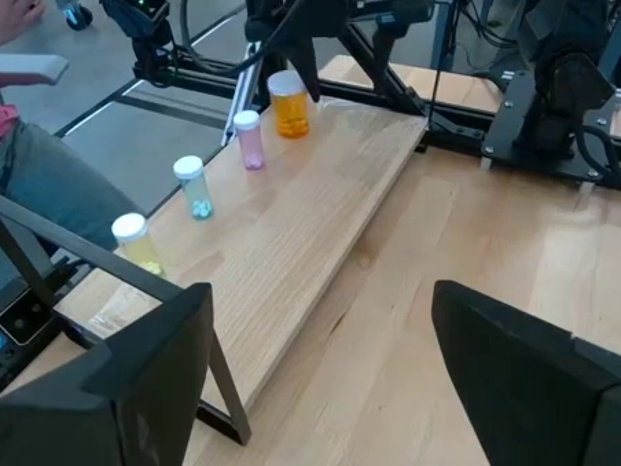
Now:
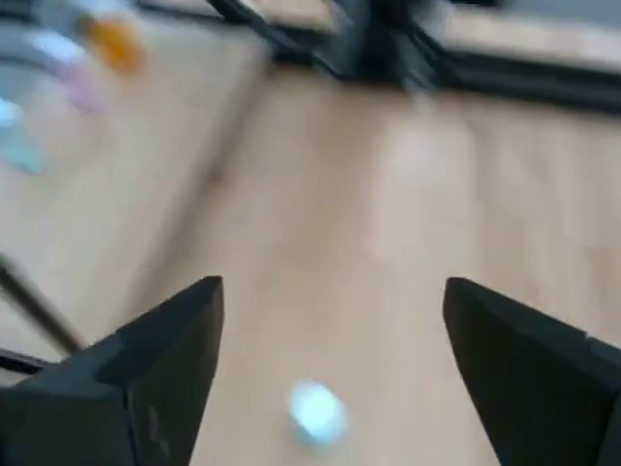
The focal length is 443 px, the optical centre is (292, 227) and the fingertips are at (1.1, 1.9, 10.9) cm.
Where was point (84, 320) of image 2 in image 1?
[241, 360]
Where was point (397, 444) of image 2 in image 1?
out of view
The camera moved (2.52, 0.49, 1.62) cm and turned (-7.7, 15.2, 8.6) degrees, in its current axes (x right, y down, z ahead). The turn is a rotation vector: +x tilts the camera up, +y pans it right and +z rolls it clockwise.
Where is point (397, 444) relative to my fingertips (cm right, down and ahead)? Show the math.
Same point in image 1: out of view, so can't triangulate
Depth by eye ≈ 30.5 cm
Right of the camera ≈ 7.3 cm
Down from the camera ≈ 15.1 cm
Offset = (right, down, depth) - fingertips = (7.3, 15.1, 30.5) - (1.1, 1.9, 10.9) = (6.2, 13.2, 19.6) cm
Between the fingers? no
